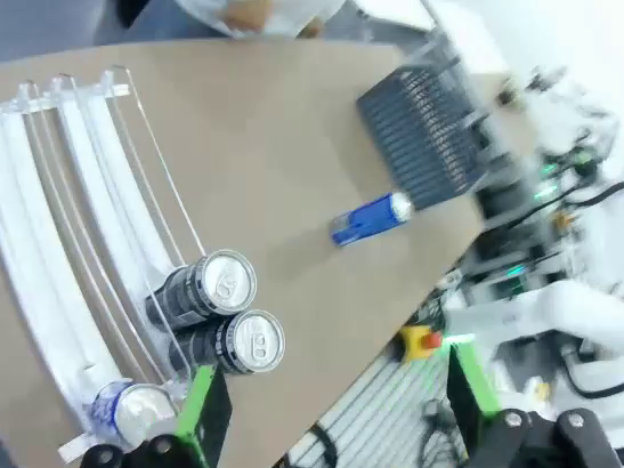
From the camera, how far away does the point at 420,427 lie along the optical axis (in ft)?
2.922

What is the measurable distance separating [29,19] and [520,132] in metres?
3.060

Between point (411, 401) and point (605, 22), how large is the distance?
14.500 ft

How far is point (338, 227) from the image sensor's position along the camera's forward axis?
691 millimetres

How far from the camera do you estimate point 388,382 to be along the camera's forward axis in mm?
869

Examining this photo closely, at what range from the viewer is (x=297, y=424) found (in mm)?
513

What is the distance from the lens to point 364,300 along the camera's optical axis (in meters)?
0.687

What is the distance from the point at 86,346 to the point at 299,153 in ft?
1.506

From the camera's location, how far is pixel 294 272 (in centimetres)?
60.1

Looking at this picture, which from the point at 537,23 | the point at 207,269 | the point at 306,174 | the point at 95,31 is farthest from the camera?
the point at 537,23

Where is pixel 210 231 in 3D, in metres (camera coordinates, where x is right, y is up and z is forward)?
(-0.132, 0.004, 0.525)

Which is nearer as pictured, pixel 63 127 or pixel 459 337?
pixel 63 127

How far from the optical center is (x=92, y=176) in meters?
0.431

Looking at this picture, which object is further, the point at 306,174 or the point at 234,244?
the point at 306,174

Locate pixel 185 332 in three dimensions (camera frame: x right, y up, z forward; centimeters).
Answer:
(-13.1, -10.1, 40.3)

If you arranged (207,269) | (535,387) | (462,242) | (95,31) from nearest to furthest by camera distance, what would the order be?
(207,269)
(462,242)
(535,387)
(95,31)

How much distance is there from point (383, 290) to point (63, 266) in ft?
1.739

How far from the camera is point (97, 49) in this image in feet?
1.570

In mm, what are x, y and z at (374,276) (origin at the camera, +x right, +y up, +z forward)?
(112, -76, 725)

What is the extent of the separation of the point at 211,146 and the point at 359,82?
1.590ft

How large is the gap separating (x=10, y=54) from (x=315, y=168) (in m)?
1.455

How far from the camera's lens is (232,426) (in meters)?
0.449

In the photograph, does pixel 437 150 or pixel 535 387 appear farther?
pixel 535 387
